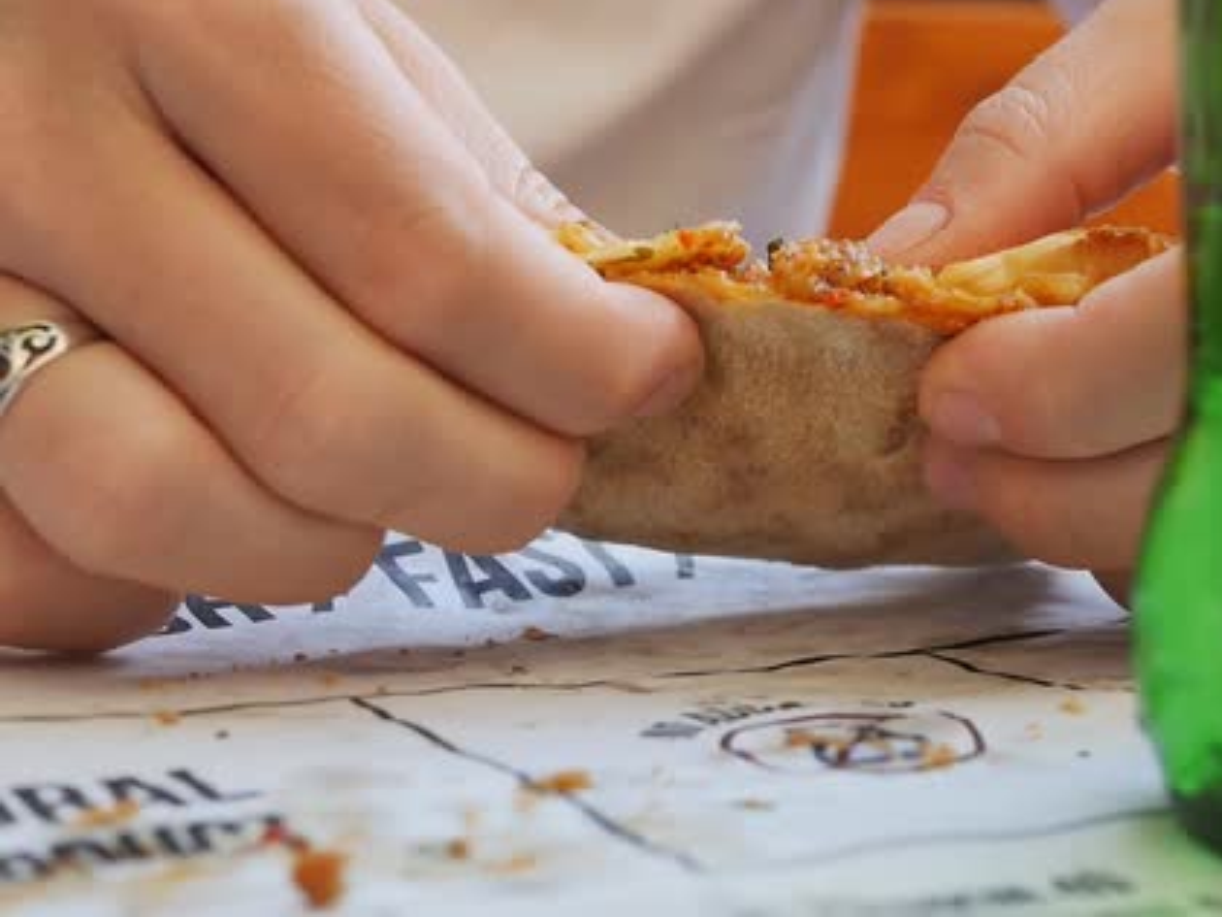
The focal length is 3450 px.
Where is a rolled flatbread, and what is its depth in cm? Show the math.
Location: (810, 394)
Edges: (560, 522), (1165, 237)
Apparent size = √((1165 - 560)² + (522 - 237)²) = 669 px
Real size ≈ 10.5 cm
Distance = focal length × real size / apparent size = 3450 × 10.5 / 669 = 54.1 cm
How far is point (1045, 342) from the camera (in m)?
0.524
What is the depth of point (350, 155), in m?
0.513
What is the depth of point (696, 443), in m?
0.544
